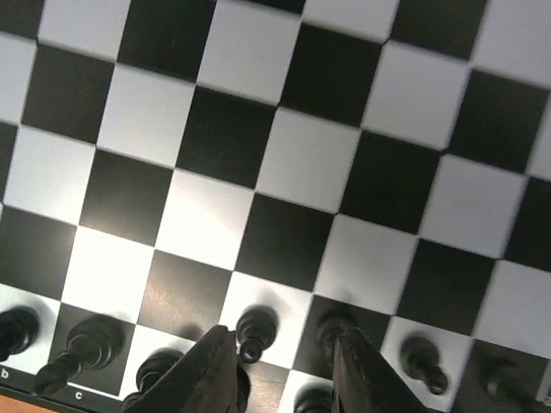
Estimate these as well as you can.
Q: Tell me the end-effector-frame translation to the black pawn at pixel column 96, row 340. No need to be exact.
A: In the end effector's own frame, reaching the black pawn at pixel column 96, row 340 takes a move of 7 centimetres left, 4 centimetres down and 4 centimetres forward.
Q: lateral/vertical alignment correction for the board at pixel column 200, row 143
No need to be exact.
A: To point right at the board at pixel column 200, row 143, I need to shift 3 centimetres left and 3 centimetres up.
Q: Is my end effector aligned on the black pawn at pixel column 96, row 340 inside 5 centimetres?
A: no
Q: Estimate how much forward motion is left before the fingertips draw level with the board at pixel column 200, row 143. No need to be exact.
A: The approach depth from the fingertips to the board at pixel column 200, row 143 is about 7 centimetres.
